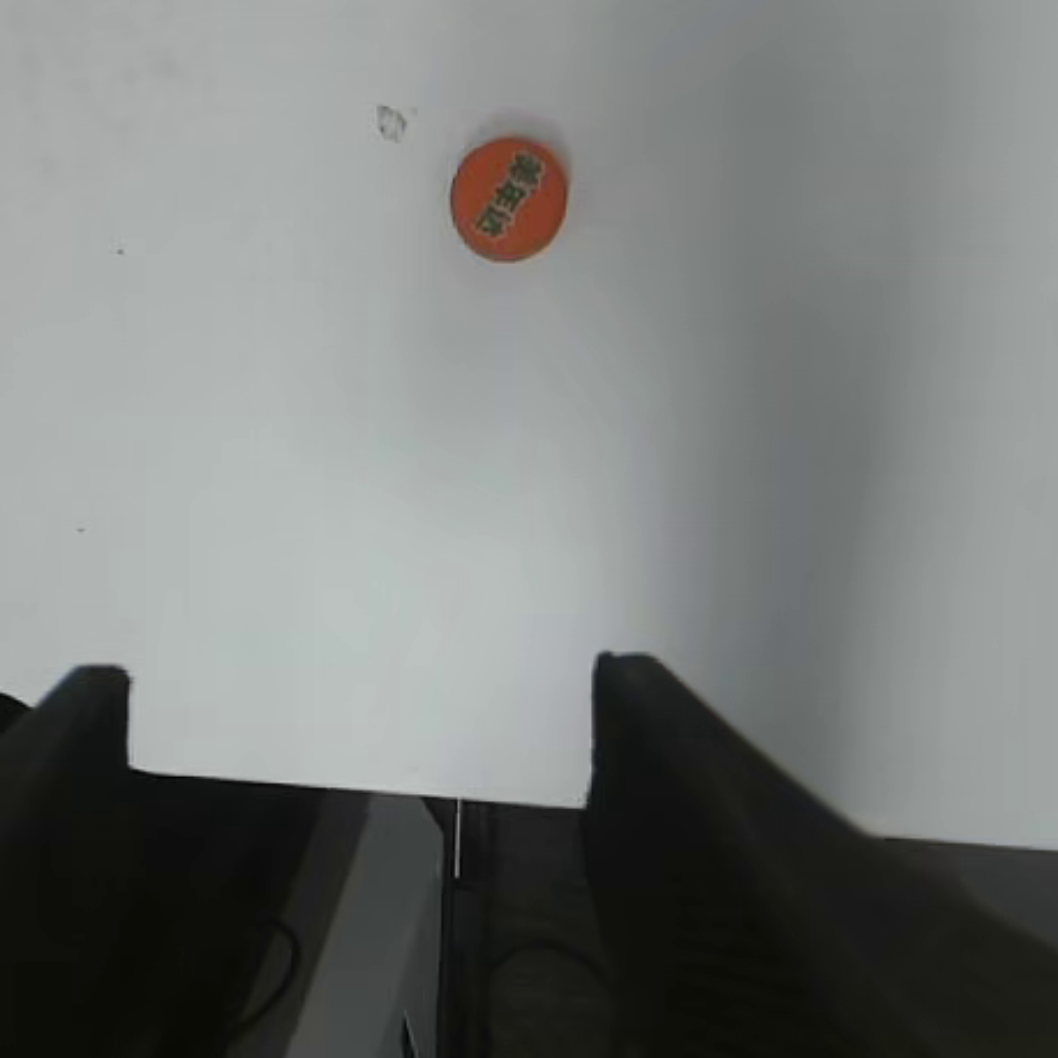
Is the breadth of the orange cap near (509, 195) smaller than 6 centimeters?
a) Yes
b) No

a

